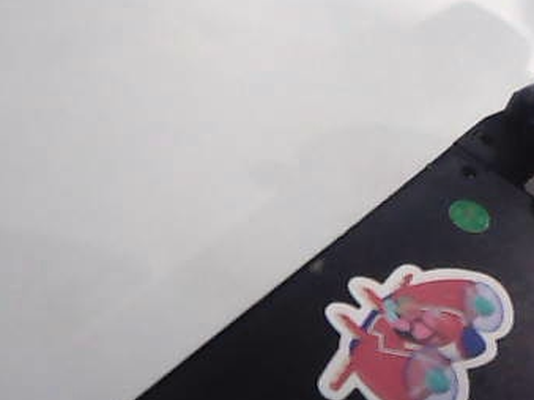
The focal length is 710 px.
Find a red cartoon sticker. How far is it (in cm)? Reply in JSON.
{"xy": [426, 326], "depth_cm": 15.1}
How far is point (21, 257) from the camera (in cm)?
16.6
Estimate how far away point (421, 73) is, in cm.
24.2
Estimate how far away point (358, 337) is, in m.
0.15
